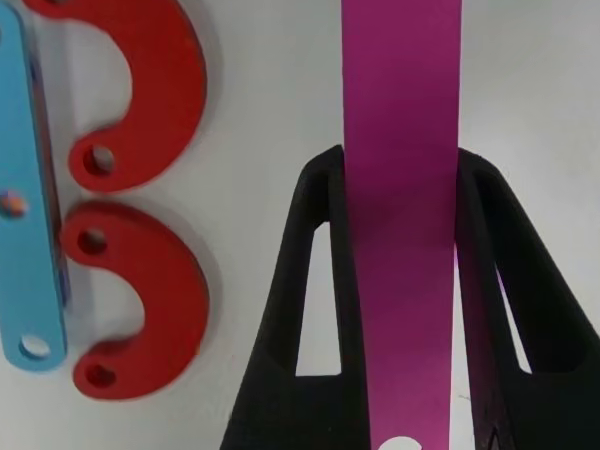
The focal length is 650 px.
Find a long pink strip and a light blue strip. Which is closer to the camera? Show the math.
Long pink strip: pixel (403, 43), depth ≈ 11.3 cm
Light blue strip: pixel (7, 182), depth ≈ 19.1 cm
Comparison: 11.3 < 19.1
Closer: long pink strip
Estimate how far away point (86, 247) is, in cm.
20.5
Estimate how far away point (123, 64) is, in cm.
19.1
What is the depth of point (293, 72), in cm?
19.4
